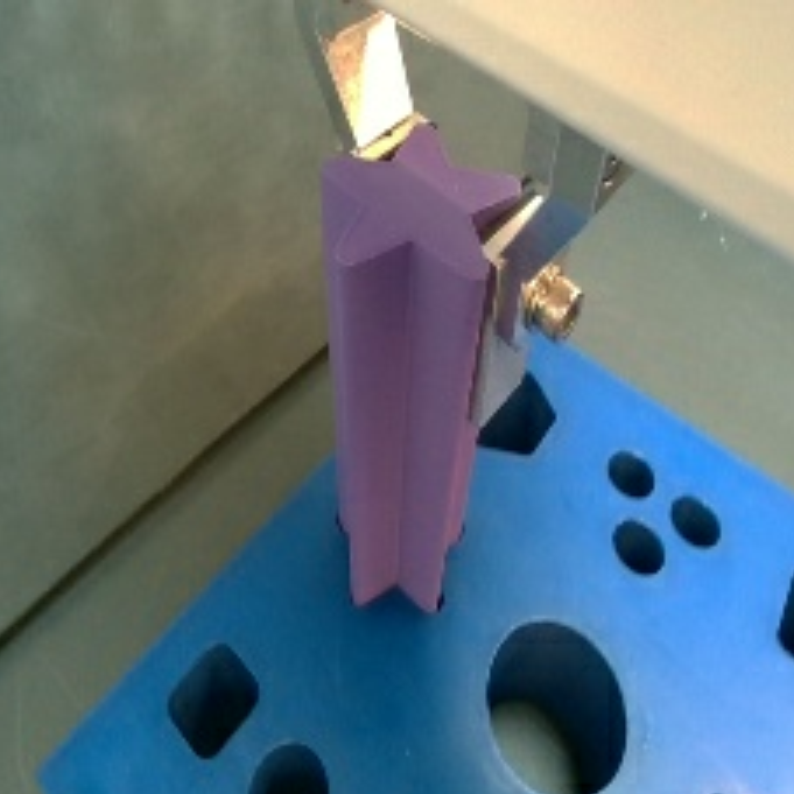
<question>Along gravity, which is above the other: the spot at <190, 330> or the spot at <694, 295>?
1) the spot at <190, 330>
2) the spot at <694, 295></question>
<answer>1</answer>
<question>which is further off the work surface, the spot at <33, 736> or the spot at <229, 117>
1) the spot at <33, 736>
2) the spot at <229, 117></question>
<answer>2</answer>
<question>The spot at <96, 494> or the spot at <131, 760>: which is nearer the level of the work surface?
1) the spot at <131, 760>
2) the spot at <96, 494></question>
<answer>2</answer>
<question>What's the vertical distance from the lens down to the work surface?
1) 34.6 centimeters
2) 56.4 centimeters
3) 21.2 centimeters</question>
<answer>3</answer>
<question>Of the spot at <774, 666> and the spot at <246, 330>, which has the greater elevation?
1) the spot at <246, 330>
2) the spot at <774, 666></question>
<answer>2</answer>
